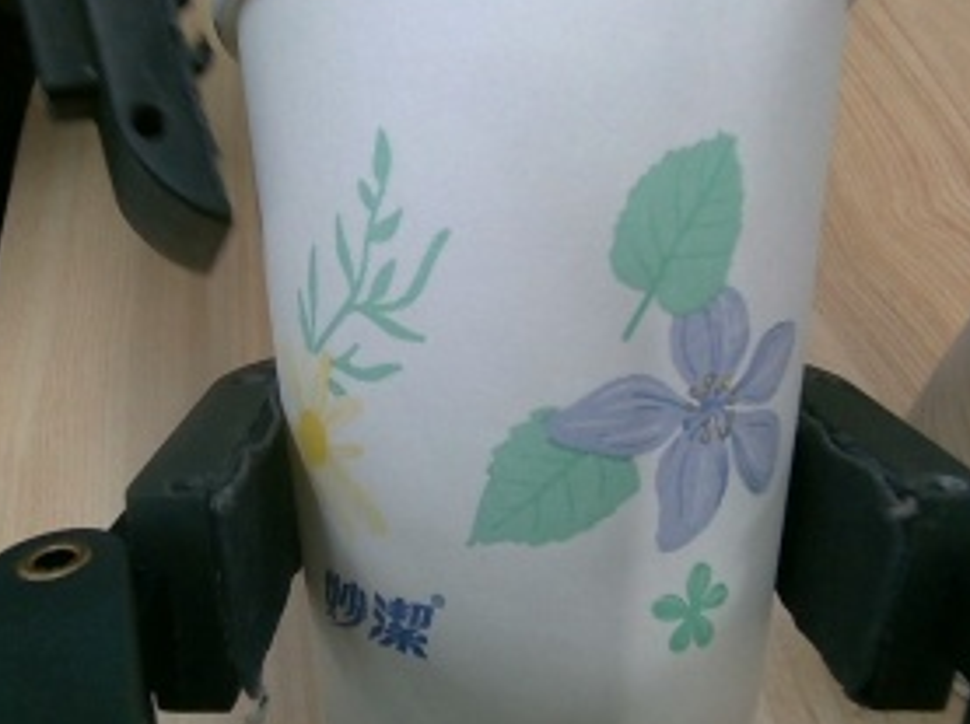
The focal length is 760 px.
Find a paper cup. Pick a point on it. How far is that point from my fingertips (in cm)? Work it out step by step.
Where the fingertips would meet: at (521, 414), depth ≈ 11.2 cm
Paper cup: at (541, 117), depth ≈ 5.9 cm
Ahead = object depth - fingertip depth = 5.9 - 11.2 = -5.3 cm
Right of the fingertips ≈ -0.3 cm
Down from the fingertips ≈ -2.6 cm
Total distance = sqrt(ahead^2 + right^2 + down^2) = sqrt((-5.3)^2 + (-0.3)^2 + (-2.6)^2) = 5.9 cm
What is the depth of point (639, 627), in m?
0.073
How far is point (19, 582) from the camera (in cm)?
6.2
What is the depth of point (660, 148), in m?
0.060
